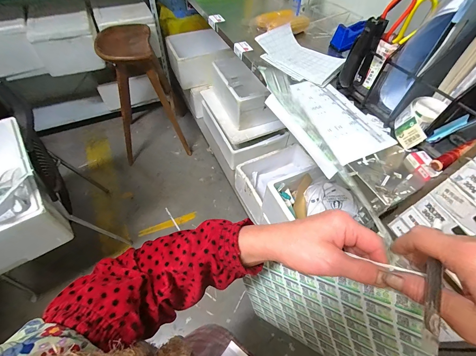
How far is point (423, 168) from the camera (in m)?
0.509
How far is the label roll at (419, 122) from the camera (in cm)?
54.7
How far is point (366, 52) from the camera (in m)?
0.548
